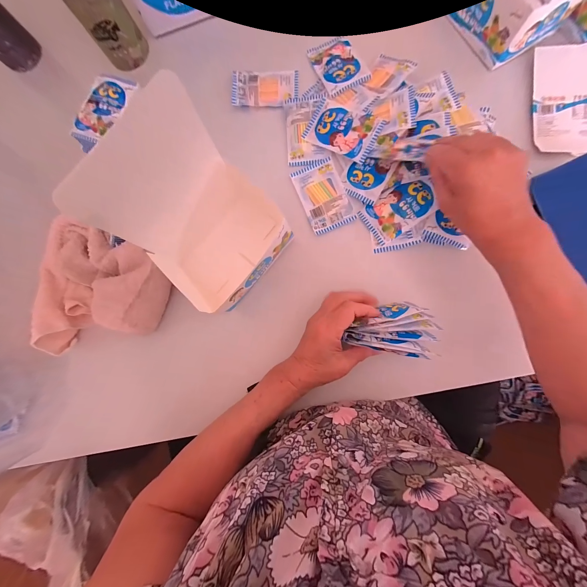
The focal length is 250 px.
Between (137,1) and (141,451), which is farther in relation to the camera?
(141,451)

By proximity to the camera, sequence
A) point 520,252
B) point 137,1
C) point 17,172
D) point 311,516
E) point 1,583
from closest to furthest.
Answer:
point 311,516 < point 520,252 < point 17,172 < point 137,1 < point 1,583

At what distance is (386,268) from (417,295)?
0.202ft

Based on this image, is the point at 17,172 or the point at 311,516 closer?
the point at 311,516

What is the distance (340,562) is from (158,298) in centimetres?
32.1

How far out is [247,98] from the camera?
0.38 meters

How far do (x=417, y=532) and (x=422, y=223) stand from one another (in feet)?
1.05

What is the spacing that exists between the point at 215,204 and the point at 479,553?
1.253 feet

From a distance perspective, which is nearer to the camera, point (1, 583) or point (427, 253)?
point (427, 253)

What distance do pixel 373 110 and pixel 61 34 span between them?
22.35 inches

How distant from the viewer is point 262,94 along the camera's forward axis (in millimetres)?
381

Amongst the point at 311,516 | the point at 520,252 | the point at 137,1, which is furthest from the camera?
the point at 137,1

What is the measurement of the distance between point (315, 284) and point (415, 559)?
31.8 centimetres

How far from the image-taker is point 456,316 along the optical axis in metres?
0.34

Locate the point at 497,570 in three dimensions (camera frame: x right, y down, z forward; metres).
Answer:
(0.116, 0.157, 0.140)

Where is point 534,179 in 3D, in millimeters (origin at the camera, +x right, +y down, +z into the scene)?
(323, -152, 330)

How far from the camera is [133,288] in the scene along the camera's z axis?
31.5 cm

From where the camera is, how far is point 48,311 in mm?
317

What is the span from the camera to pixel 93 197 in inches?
7.72

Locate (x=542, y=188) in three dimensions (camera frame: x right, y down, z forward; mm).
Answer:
(328, -139, 325)

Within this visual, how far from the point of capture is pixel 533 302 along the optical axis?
0.25 meters

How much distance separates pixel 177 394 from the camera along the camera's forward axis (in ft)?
1.20

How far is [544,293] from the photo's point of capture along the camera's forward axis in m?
0.24
